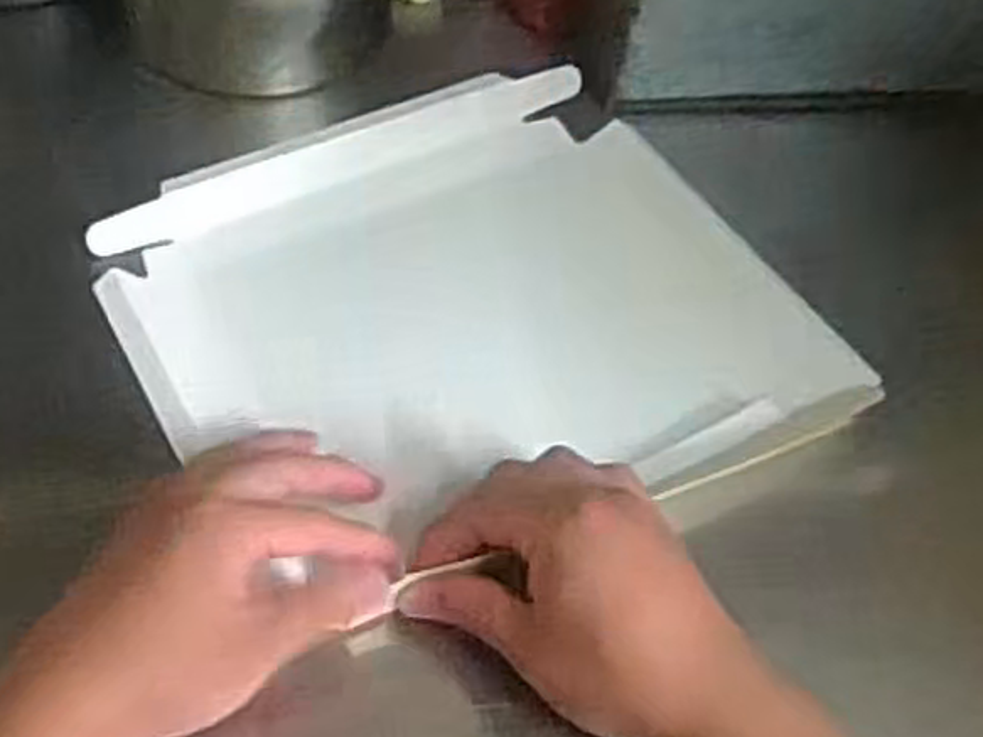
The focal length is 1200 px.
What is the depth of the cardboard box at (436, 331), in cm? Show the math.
Endpoints: (88, 231), (880, 401)
Physical size ≈ 40.4 cm
Size in the image = √((880 - 88)² + (401 - 231)²) = 810 px
Depth = focal length · physical size / size in the image = 1200 · 40.4 / 810 = 59.9 cm
